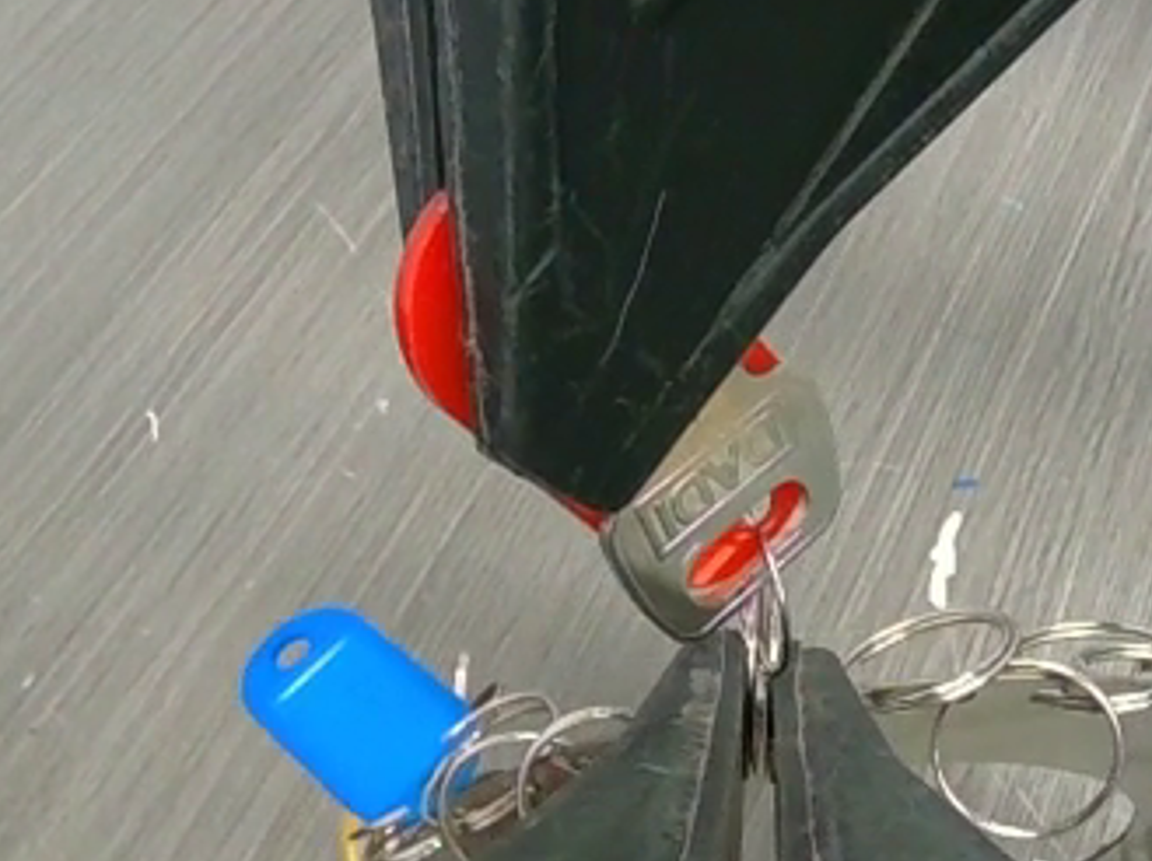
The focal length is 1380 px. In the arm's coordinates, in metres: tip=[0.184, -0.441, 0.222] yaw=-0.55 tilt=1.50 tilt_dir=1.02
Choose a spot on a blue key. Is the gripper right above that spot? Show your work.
Blue key: at (362, 715)
Going straight down, the gripper lands at: (749, 666)
Offset right in the picture ~ -0.061 m
Offset up in the picture ~ 0.021 m (measured in the arm's xy plane; from this camera angle, the point appears below the landing spot)
Picture right, in the arm's axes = (cos(yaw), sin(yaw)) = (cos(-0.55), sin(-0.55)) = (0.853, -0.523)
Picture up, in the arm's axes = (-sin(yaw), cos(yaw)) = (0.523, 0.853)
Move = offset right * picture right + offset up * picture up = -0.061 * (0.853, -0.523) + 0.021 * (0.523, 0.853) = (-0.041, 0.050) m
New position = tip + move = (0.184, -0.441) + (-0.041, 0.050) = (0.143, -0.391) m
Distance to move = sqrt((-0.041)**2 + 0.050**2) = 0.065 m
Lined up (within 0.02 m)? 0.065 >= 0.02, so no
